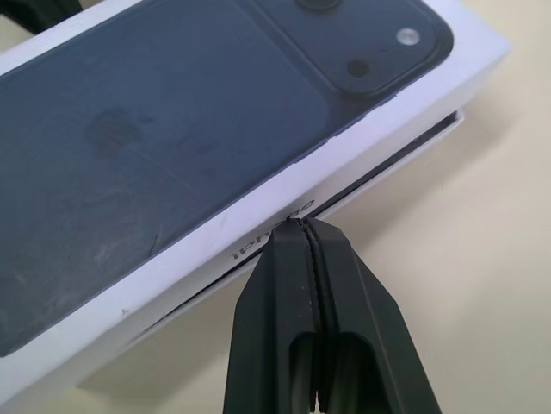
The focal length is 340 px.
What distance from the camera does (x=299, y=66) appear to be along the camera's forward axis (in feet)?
0.323

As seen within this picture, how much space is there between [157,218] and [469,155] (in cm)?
11.8

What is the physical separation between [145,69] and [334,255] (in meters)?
0.078

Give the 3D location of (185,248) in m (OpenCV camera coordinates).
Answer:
(-0.021, 0.011, 0.085)

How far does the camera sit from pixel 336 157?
0.296ft

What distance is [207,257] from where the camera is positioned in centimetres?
8.4

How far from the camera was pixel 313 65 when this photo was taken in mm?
98

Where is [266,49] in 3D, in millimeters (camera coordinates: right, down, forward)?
(-1, -47, 101)

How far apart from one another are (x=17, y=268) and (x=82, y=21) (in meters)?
0.079

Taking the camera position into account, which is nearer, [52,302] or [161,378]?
[52,302]

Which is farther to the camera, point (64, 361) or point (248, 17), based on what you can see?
point (248, 17)

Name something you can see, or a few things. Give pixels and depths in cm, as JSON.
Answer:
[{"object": "white box", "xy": [448, 129], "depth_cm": 12.9}]

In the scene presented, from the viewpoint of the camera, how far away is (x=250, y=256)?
10.6 centimetres

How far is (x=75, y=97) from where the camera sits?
100 mm

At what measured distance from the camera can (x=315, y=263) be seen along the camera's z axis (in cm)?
7.3

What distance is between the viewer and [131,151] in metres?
0.094
